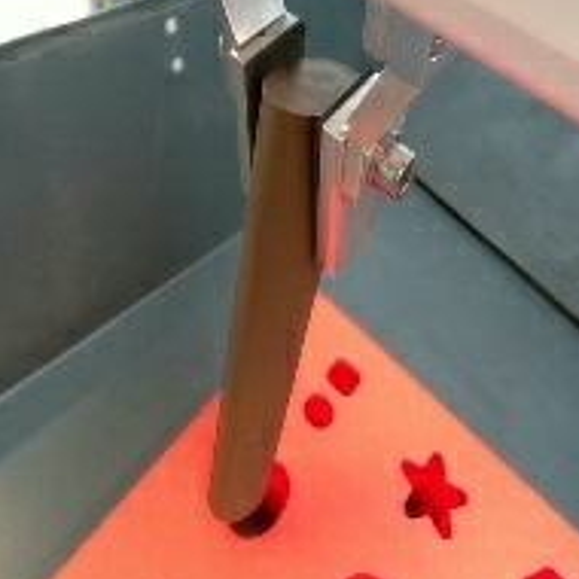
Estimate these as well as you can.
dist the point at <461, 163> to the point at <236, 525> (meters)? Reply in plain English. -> The estimated distance from the point at <236, 525> to the point at <461, 163> is 0.329 m.
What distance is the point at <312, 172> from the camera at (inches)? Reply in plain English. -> The camera sees the point at <312, 172> at a depth of 5.0 in.
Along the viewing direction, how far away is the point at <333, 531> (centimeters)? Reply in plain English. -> The distance between the lens and the point at <333, 531> is 23.5 cm.
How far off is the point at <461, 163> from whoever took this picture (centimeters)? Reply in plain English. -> The point at <461, 163> has a depth from the camera of 45.1 cm.
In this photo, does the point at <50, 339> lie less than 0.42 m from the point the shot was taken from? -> yes
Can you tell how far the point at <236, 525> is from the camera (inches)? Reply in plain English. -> Seen from the camera, the point at <236, 525> lies at a depth of 10.2 in.
